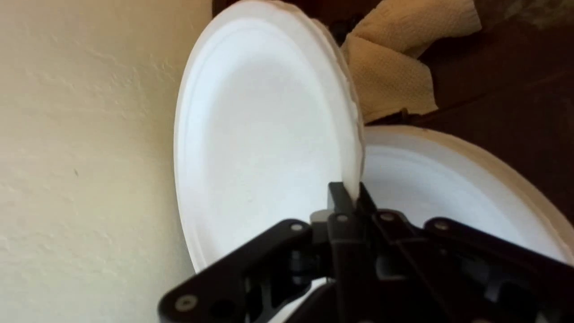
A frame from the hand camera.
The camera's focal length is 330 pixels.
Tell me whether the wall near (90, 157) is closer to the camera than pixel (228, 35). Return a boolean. False
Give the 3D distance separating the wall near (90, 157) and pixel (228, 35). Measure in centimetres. 19.7 cm
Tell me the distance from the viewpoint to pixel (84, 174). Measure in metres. 0.312 m
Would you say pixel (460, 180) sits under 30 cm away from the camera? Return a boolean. True
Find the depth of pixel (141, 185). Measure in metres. 0.349 m
